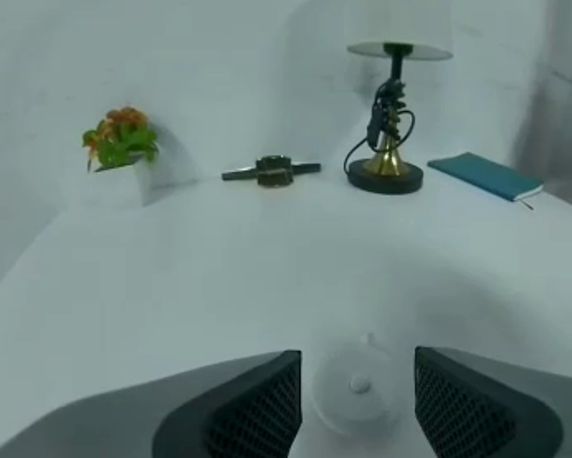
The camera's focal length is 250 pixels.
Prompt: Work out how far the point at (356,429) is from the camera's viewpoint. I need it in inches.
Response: 4.5 in

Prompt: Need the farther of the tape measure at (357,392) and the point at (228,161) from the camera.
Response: the point at (228,161)

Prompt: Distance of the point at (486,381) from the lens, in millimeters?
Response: 50 mm

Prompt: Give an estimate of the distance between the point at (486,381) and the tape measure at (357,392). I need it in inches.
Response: 3.9 in

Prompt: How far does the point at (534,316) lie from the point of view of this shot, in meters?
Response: 0.133 m

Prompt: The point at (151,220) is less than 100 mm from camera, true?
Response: no

